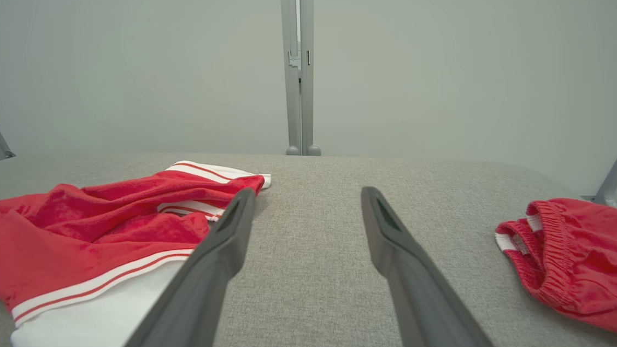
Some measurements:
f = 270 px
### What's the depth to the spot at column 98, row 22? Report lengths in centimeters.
60.7

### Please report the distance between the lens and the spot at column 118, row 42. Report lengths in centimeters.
63.0

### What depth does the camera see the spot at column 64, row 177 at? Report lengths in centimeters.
38.4

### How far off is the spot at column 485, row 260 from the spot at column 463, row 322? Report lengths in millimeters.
233

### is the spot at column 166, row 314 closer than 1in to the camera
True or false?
False

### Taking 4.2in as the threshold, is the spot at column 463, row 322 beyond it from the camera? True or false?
False

